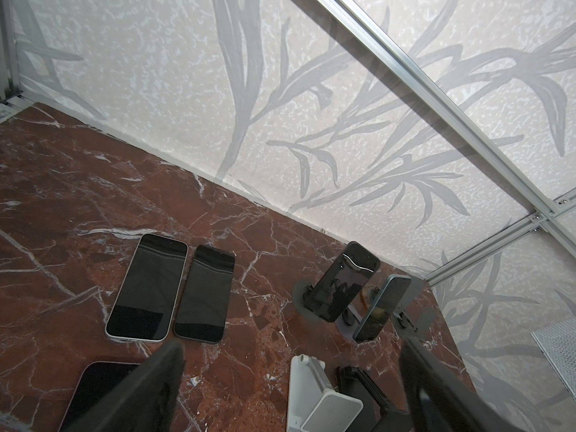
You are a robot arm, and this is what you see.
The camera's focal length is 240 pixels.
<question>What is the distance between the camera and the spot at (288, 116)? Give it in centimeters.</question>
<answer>About 50.5 centimeters.</answer>
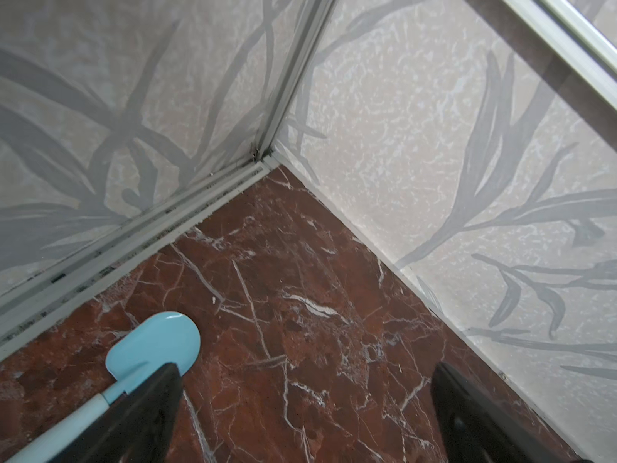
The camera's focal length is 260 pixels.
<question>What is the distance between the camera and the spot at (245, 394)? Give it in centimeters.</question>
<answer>About 31.9 centimeters.</answer>
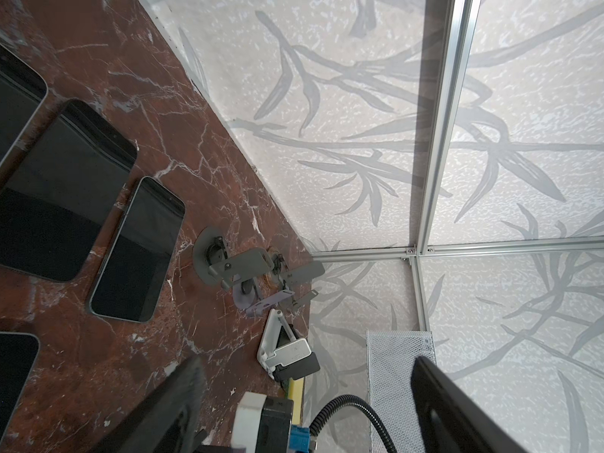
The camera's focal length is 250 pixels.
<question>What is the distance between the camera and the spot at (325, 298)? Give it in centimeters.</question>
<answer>About 93.6 centimeters.</answer>
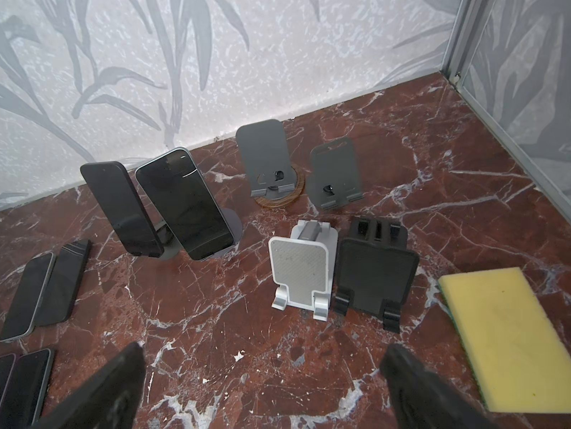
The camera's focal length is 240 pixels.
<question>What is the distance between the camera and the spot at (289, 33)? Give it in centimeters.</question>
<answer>About 42.5 centimeters.</answer>
